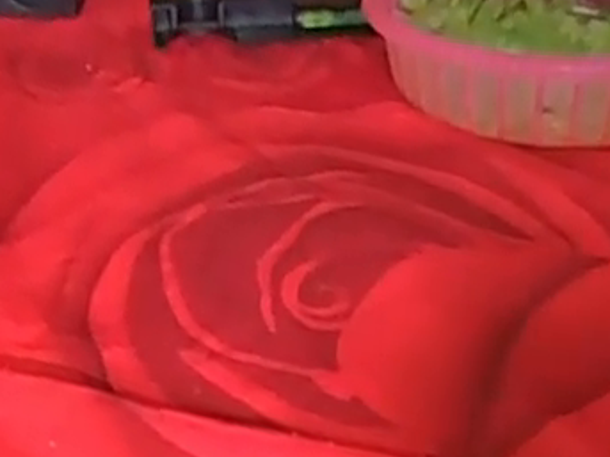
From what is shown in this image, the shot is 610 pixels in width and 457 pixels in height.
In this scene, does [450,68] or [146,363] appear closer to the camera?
[146,363]

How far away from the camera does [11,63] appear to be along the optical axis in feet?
1.852

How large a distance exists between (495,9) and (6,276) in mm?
291

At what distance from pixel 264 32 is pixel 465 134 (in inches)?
6.44

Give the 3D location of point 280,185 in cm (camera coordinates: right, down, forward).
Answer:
(-1.0, -1.7, 47.2)

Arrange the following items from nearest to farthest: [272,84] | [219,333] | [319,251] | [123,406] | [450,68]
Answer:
1. [123,406]
2. [219,333]
3. [319,251]
4. [450,68]
5. [272,84]

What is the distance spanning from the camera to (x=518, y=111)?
0.490m

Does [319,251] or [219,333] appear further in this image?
[319,251]

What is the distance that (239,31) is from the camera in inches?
24.39

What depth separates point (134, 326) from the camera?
386 mm

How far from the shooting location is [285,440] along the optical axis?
337mm

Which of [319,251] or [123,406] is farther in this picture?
[319,251]

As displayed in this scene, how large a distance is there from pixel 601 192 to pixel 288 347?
150 mm

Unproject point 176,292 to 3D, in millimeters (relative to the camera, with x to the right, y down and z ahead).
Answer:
(-44, 22, 407)

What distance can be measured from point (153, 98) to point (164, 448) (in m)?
0.243

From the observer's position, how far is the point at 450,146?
50.1 centimetres

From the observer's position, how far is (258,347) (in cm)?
37.8

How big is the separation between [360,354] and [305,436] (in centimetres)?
4.3

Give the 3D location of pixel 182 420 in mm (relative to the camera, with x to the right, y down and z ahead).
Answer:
(-35, 55, 341)

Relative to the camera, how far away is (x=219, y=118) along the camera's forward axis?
53.1cm

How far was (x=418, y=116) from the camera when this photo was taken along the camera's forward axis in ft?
1.699

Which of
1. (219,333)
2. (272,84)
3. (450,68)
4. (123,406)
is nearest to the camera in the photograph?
(123,406)

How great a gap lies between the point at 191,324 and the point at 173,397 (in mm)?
38
